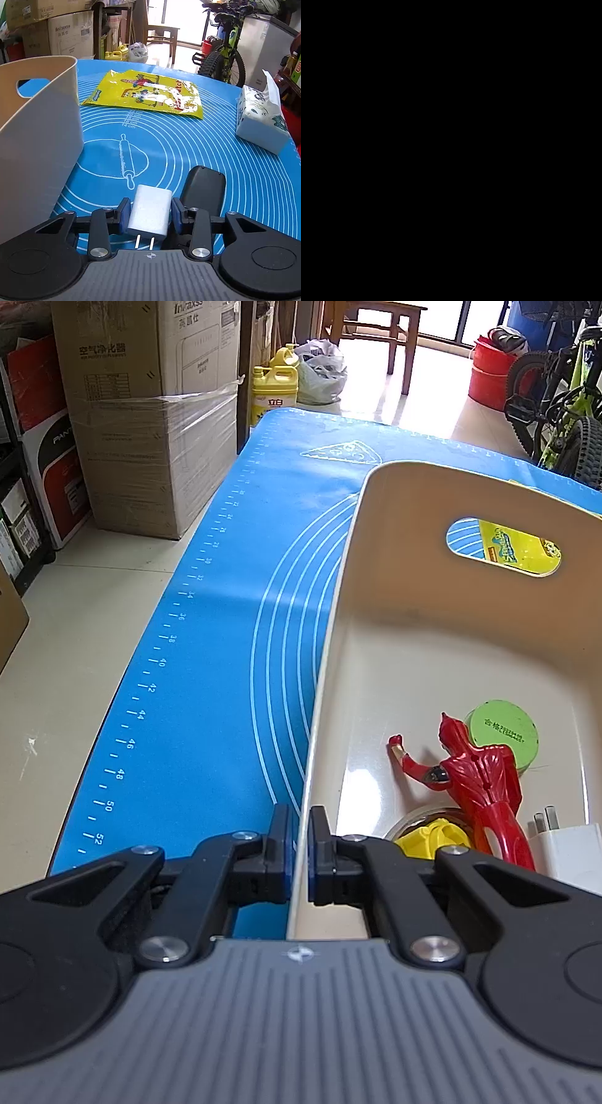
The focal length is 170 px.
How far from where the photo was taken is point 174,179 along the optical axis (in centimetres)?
19.9

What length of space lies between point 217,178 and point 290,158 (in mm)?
199

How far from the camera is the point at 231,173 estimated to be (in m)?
0.211

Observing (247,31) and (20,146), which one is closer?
(20,146)

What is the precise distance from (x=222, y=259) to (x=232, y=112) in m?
0.324

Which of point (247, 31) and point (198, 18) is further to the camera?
point (198, 18)

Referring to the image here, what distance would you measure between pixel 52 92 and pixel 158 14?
3.033 meters

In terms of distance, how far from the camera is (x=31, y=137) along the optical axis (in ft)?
0.317

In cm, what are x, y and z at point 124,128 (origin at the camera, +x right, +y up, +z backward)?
(-3.8, 3.2, -25.2)

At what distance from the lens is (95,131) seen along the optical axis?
0.800 feet

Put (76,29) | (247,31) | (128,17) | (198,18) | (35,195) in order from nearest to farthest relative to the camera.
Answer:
(35,195) → (76,29) → (247,31) → (128,17) → (198,18)

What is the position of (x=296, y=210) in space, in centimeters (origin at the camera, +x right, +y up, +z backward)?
(21.3, -8.3, -17.3)

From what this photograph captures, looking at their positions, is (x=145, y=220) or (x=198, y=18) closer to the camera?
(x=145, y=220)

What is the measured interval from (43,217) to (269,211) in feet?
0.841

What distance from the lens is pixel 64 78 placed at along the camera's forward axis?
0.118m

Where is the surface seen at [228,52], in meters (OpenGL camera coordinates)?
(0.394, 0.512, -0.724)

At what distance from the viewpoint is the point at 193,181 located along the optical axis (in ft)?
0.597

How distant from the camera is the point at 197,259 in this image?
5.3 centimetres

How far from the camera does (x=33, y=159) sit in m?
0.104

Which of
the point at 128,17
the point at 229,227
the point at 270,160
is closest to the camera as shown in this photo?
the point at 229,227

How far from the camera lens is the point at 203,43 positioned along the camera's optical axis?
1697 millimetres

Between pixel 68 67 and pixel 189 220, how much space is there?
177mm
